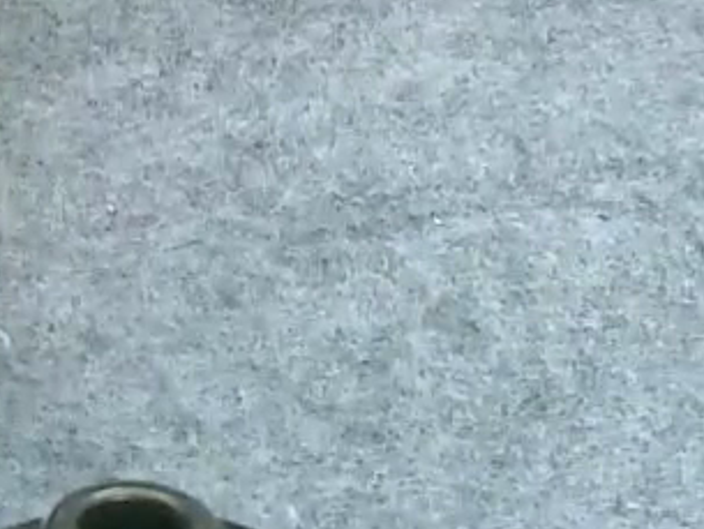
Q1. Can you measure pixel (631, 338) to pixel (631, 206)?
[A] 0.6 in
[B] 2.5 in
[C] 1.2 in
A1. C

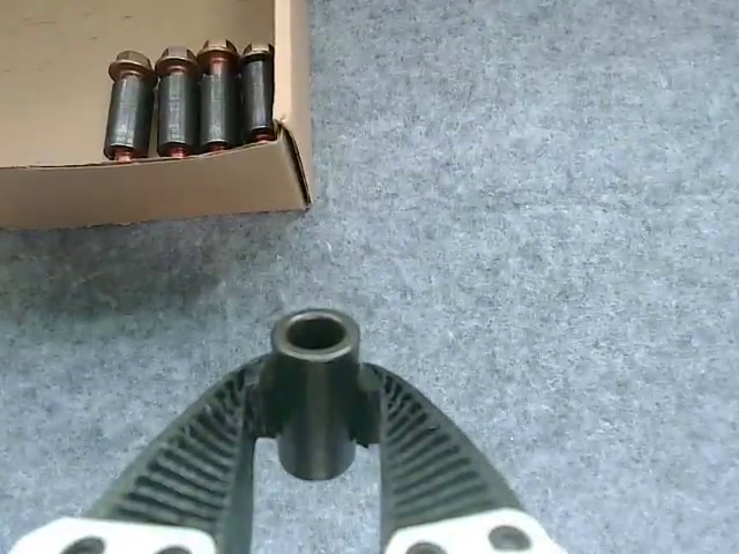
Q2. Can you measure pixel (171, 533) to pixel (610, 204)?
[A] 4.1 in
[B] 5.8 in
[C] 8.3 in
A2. C

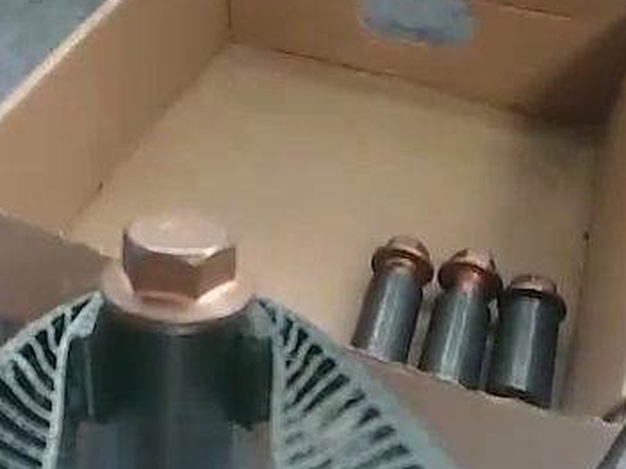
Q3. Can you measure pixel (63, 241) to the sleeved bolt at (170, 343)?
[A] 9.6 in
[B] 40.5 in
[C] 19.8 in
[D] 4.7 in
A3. D

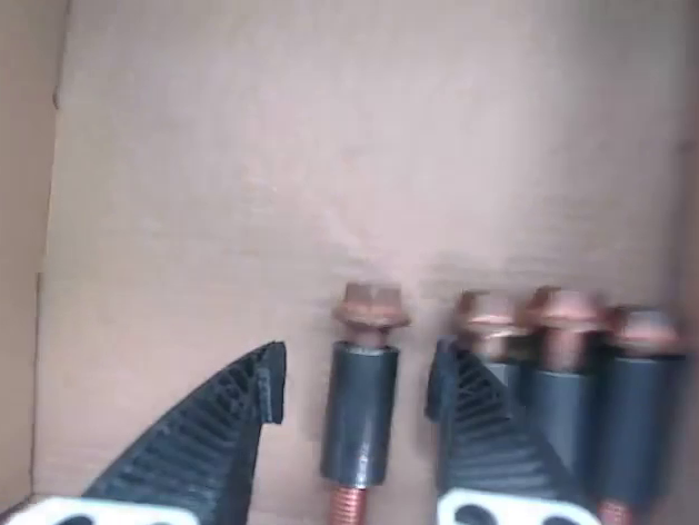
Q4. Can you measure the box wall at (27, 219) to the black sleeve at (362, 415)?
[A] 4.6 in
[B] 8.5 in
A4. A

